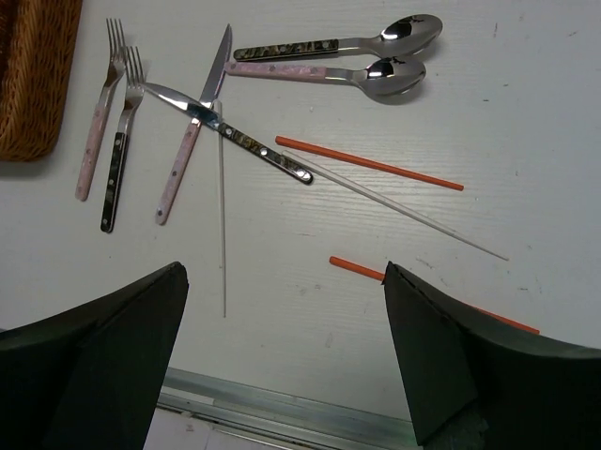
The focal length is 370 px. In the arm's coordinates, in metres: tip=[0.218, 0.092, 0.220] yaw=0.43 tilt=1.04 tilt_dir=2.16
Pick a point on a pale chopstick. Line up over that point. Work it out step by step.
Pale chopstick: at (312, 166)
Spot straight below the gripper: (349, 275)
Error right in the image ≈ -0.035 m
Error up in the image ≈ 0.108 m
Image right, in the arm's axes = (cos(yaw), sin(yaw)) = (cos(0.43), sin(0.43)) = (0.909, 0.417)
Image up, in the arm's axes = (-sin(yaw), cos(yaw)) = (-0.417, 0.909)
Move = error right · image right + error up · image up = -0.035 · (0.909, 0.417) + 0.108 · (-0.417, 0.909) = (-0.077, 0.084) m
Target = tip + move = (0.218, 0.092) + (-0.077, 0.084) = (0.141, 0.176) m
Length of the move = √((-0.077)² + 0.084²) = 0.114 m
Already lined up (within 0.02 m)? 0.114 ≥ 0.02, so no
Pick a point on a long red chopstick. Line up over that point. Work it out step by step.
Long red chopstick: at (288, 142)
Spot straight below the gripper: (349, 275)
Error right in the image ≈ -0.060 m
Error up in the image ≈ 0.134 m
Image right, in the arm's axes = (cos(yaw), sin(yaw)) = (cos(0.43), sin(0.43)) = (0.909, 0.417)
Image up, in the arm's axes = (-sin(yaw), cos(yaw)) = (-0.417, 0.909)
Move = error right · image right + error up · image up = -0.060 · (0.909, 0.417) + 0.134 · (-0.417, 0.909) = (-0.110, 0.097) m
Target = tip + move = (0.218, 0.092) + (-0.110, 0.097) = (0.108, 0.189) m
Length of the move = √((-0.110)² + 0.097²) = 0.147 m
Already lined up (within 0.02 m)? 0.147 ≥ 0.02, so no
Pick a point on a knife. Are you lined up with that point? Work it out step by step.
Knife: at (170, 96)
Spot straight below the gripper: (349, 275)
Error right in the image ≈ -0.202 m
Error up in the image ≈ 0.203 m
Image right, in the arm's axes = (cos(yaw), sin(yaw)) = (cos(0.43), sin(0.43)) = (0.909, 0.417)
Image up, in the arm's axes = (-sin(yaw), cos(yaw)) = (-0.417, 0.909)
Move = error right · image right + error up · image up = -0.202 · (0.909, 0.417) + 0.203 · (-0.417, 0.909) = (-0.268, 0.100) m
Target = tip + move = (0.218, 0.092) + (-0.268, 0.100) = (-0.050, 0.192) m
Length of the move = √((-0.268)² + 0.100²) = 0.286 m
Lined up (within 0.02 m)? 0.286 ≥ 0.02, so no
